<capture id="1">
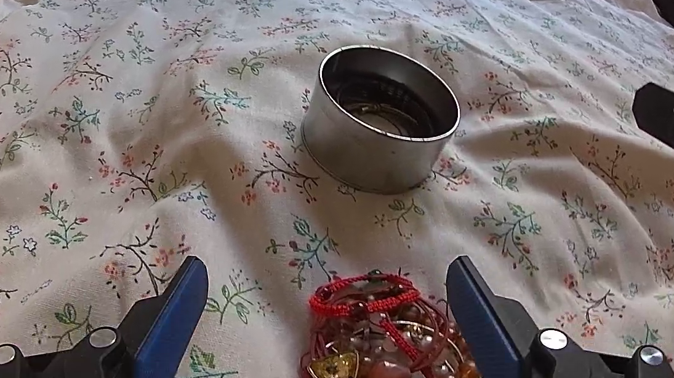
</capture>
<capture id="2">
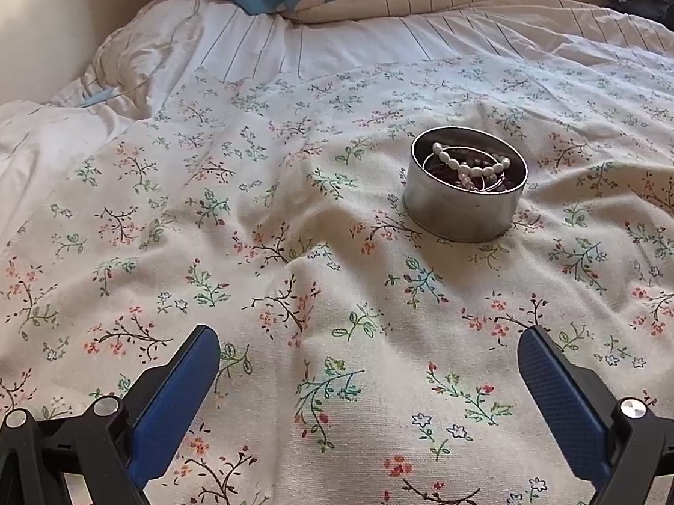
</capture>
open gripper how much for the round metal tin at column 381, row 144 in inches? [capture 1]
approx. 3.4in
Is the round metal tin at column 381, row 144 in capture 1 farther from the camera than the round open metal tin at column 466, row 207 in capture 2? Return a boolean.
false
